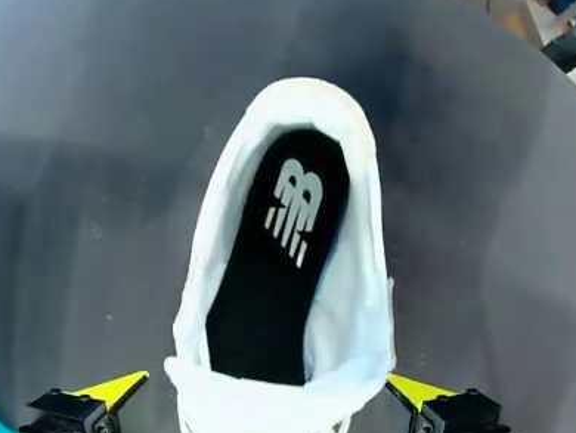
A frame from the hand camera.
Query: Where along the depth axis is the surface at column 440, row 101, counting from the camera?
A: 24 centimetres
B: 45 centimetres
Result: A: 24 centimetres
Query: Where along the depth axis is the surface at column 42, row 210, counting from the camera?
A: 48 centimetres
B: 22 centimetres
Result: B: 22 centimetres
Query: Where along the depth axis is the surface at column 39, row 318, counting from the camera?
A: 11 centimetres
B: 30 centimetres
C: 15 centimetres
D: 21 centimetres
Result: D: 21 centimetres
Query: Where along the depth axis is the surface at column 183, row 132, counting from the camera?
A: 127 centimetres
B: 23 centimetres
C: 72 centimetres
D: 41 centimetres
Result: B: 23 centimetres
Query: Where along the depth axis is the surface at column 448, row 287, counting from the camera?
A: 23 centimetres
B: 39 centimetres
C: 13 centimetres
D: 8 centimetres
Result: A: 23 centimetres
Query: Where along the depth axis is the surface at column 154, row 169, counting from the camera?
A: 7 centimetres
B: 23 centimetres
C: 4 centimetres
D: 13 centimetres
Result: B: 23 centimetres
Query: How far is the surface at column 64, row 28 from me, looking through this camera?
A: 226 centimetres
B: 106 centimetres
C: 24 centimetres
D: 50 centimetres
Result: C: 24 centimetres
